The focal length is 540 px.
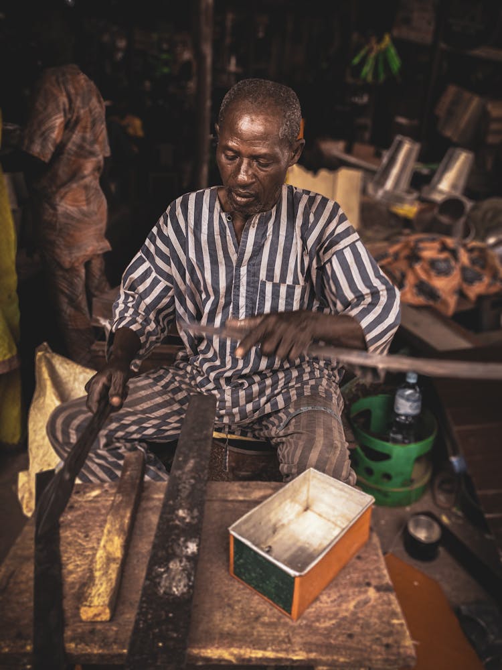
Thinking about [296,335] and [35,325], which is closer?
[296,335]

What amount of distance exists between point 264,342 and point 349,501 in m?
0.54

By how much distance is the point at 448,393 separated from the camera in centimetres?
339

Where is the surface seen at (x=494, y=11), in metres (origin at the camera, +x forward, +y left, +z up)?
(4.84, -2.20, 2.92)

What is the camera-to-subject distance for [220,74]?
8656mm

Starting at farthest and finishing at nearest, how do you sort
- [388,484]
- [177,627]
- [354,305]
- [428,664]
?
[388,484] → [428,664] → [354,305] → [177,627]

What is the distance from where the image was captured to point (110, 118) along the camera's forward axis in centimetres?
405

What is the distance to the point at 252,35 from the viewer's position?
316 inches

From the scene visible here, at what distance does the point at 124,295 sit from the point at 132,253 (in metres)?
2.46

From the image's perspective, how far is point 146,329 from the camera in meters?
1.96

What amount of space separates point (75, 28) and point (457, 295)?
11.2 ft

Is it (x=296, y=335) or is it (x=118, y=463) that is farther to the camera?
(x=118, y=463)

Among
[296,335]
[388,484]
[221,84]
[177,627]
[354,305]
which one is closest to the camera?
[177,627]

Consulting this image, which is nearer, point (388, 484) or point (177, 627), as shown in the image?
point (177, 627)

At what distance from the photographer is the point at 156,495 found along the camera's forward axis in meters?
1.68

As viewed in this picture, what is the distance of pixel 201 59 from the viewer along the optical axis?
3178mm

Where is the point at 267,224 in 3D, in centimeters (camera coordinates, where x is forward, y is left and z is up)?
(185, -6, 38)

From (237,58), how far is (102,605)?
29.0ft

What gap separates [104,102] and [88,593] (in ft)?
8.08

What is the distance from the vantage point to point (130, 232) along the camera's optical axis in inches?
198

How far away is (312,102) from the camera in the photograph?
21.7 feet

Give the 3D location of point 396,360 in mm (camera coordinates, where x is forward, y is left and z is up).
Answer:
(1114, -303, -52)

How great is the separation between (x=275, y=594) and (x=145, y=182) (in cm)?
583
